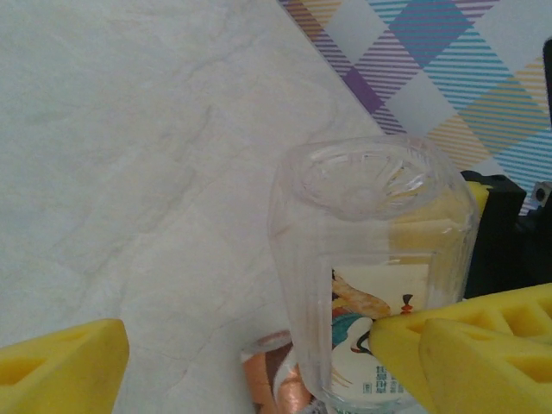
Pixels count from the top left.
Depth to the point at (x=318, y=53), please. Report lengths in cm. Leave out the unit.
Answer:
55.9
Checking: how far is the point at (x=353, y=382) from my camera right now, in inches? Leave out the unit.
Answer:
5.1
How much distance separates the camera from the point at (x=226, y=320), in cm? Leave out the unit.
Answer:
34.2
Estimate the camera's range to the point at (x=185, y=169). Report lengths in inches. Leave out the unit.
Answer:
15.1
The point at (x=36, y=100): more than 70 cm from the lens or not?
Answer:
no
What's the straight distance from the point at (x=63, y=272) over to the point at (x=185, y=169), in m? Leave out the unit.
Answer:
0.159
